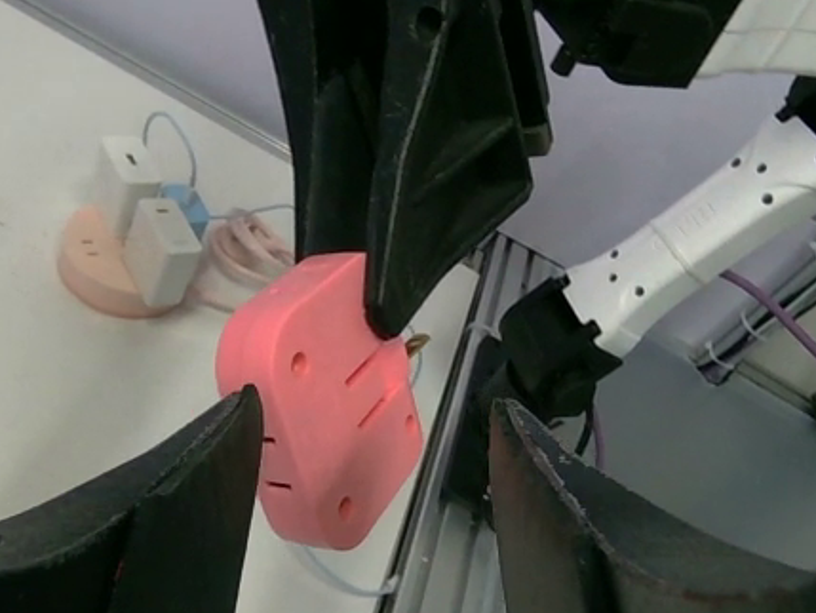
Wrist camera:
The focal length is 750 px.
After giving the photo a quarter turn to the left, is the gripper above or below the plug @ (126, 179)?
above
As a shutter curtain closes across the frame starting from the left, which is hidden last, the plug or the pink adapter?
the pink adapter
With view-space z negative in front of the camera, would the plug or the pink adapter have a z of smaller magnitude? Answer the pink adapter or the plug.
the pink adapter
